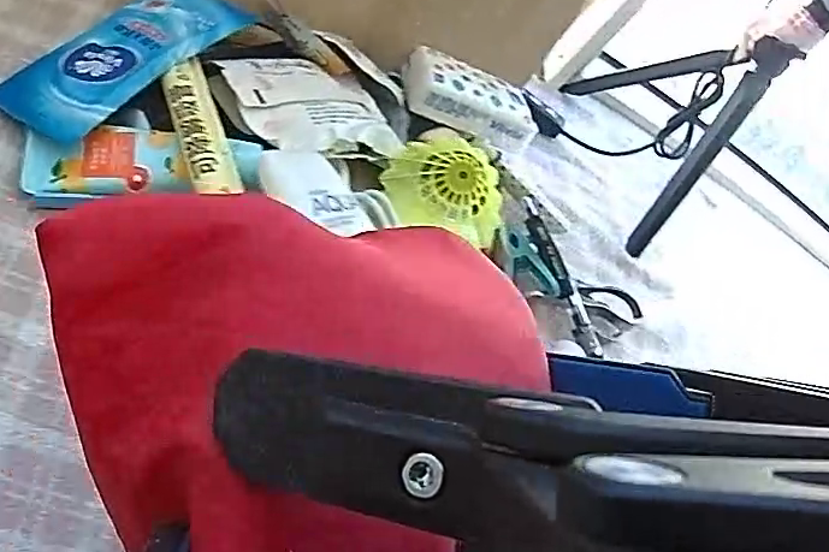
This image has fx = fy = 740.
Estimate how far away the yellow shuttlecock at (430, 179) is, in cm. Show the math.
Actual size ≈ 5.9 cm
Edge pixels: (387, 165), (500, 202)
Size in the image = √((500 - 387)² + (202 - 165)²) = 119 px
Depth = focal length · actual size / size in the image = 740 · 5.9 / 119 = 36.7 cm
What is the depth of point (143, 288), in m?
0.111
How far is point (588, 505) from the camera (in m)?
0.047
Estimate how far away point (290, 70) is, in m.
0.352
